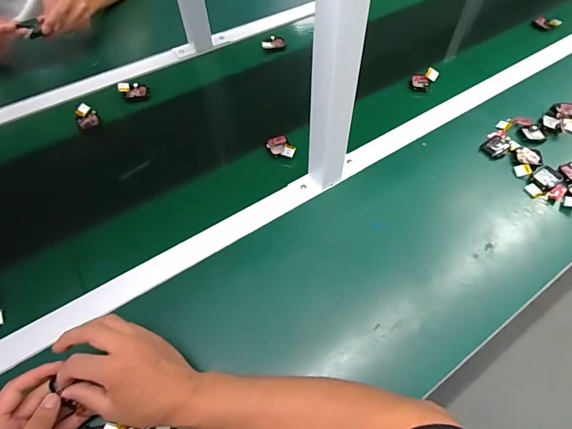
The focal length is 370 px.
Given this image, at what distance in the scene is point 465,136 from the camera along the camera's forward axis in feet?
2.047

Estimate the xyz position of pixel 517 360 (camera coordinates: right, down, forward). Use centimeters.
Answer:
(68.0, 43.0, 104.3)

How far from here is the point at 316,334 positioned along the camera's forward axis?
0.583 meters

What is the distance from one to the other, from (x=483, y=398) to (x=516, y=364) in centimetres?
14.0

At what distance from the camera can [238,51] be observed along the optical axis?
2.675 feet

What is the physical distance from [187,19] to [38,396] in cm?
65.5

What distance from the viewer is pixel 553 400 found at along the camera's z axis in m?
0.973

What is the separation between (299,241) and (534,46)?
0.693 meters

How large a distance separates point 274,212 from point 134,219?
0.209 m

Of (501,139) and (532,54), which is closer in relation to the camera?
(501,139)

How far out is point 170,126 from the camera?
812 mm

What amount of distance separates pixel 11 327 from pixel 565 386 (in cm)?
125.6

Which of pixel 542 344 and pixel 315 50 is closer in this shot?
pixel 315 50

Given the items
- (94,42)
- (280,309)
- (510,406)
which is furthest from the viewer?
(510,406)

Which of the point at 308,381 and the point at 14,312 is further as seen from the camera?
the point at 14,312

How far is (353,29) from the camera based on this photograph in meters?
0.365

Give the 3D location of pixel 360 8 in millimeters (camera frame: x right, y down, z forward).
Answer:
(74, -201, 352)

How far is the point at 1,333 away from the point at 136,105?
0.428 metres

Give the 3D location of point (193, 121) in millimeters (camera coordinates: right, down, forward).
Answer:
(-212, -214, 857)

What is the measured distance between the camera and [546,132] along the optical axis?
0.616m

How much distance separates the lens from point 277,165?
0.624 metres

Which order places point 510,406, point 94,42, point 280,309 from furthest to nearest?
point 510,406 → point 94,42 → point 280,309

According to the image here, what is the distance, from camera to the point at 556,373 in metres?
0.987
